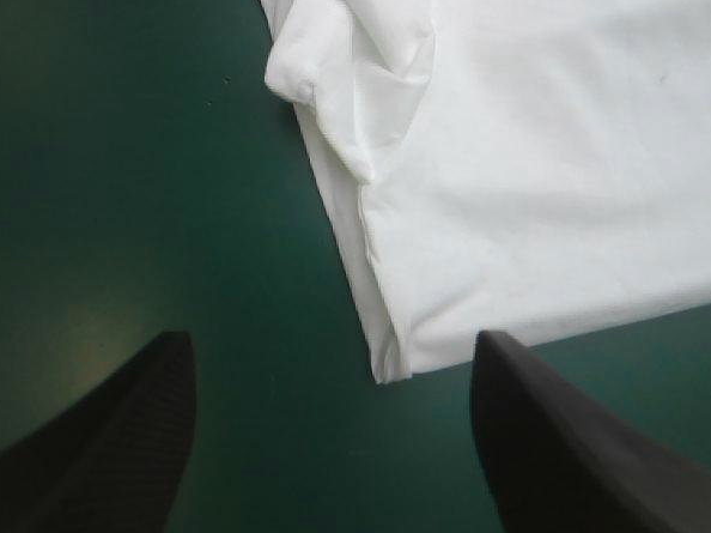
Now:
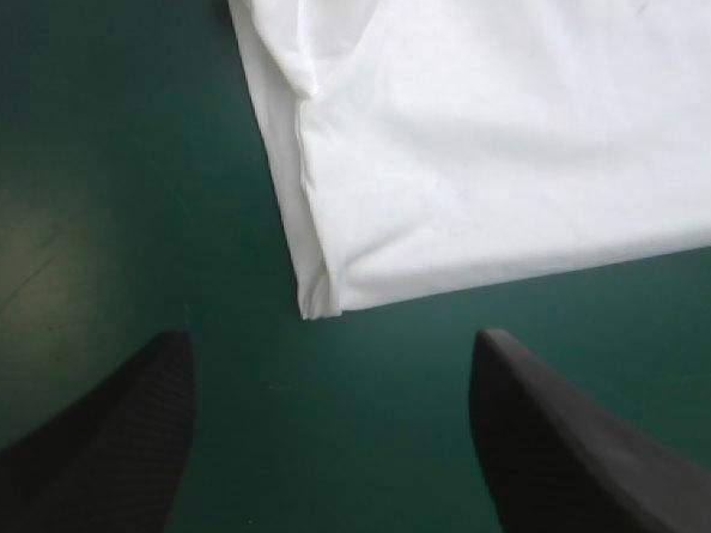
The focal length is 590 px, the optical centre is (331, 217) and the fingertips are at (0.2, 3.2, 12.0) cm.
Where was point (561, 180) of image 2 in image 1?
[605, 239]
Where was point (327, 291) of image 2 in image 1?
[397, 354]
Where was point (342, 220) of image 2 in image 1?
[406, 288]
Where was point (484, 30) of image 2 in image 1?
[518, 112]
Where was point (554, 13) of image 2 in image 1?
[580, 91]
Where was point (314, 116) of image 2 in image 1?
[373, 198]
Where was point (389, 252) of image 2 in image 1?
[451, 314]
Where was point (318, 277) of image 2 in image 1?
[387, 342]
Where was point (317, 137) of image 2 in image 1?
[377, 215]
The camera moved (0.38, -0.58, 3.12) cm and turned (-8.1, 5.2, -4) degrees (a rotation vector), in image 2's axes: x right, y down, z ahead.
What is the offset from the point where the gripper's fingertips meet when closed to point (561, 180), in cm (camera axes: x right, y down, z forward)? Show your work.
Match in image 1: (605, 239)
Lens distortion: small, but the shift is too small to rely on once the turn is undone
Depth ≈ 25.8 cm
Right of the camera = (x - centre x) × depth / focal length = (561 - 331) × 25.8 / 590 = 10.1 cm
Down from the camera = (y - centre y) × depth / focal length = (180 - 217) × 25.8 / 590 = -1.6 cm
Offset = (right, down, depth) - fingertips = (10.1, -1.6, 25.8) - (0.2, 3.2, 12.0) = (9.9, -4.8, 13.8) cm
Between the fingers? no
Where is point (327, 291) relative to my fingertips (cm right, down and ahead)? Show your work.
Match in image 1: (397, 354)
Lens distortion: small
Corrected for the turn = (397, 354) rotated by (8.1, -5.2, 4) degrees = (336, 270)
Disparity in y = 270 - 291 = -21 px
Pixels from centre = 270 - 217 = 53 px
Depth = (focal length × move down - pixels from centre × move ahead) / disparity = (590 × (-0.58) - 53 × 3.12) / (-21) = (-342.2 - 165.36) / (-21) = -507.56 / (-21) = 24.2 cm
Right of the camera = (x - centre x) × depth / focal length = (327 - 331) × 24.2 / 590 = -0.2 cm
Down from the camera = (y - centre y) × depth / focal length = (291 - 217) × 24.2 / 590 = 3.0 cm
Offset = (right, down, depth) - fingertips = (-0.2, 3.0, 24.2) - (0.2, 3.2, 12.0) = (-0.4, -0.2, 12.2) cm
Between the fingers? no
